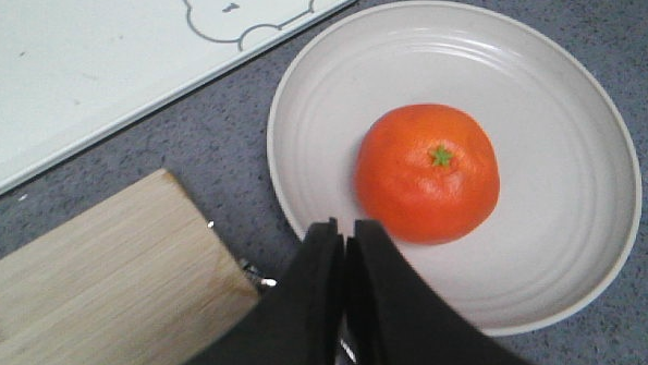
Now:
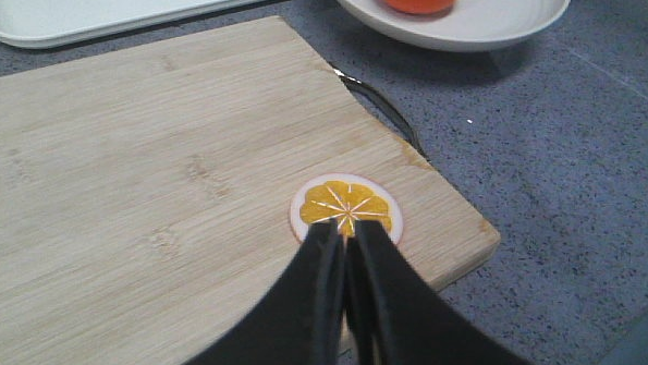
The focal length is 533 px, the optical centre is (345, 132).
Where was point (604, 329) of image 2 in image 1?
out of view
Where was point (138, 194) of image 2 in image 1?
out of view
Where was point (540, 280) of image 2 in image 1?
out of view
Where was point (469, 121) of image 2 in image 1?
hidden
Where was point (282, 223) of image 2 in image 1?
out of view
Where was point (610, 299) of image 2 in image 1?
out of view
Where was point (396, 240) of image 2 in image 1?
out of view
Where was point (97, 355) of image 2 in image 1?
out of view
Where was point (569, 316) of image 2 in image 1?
out of view
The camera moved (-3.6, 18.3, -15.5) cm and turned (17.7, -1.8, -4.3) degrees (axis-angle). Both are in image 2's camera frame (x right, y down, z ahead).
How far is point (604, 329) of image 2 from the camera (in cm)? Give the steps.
Match in image 1: out of view, so can't triangulate
Estimated depth ~ 26.6 cm
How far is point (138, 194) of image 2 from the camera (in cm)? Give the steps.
Match in image 1: out of view, so can't triangulate
Estimated depth ~ 27.3 cm
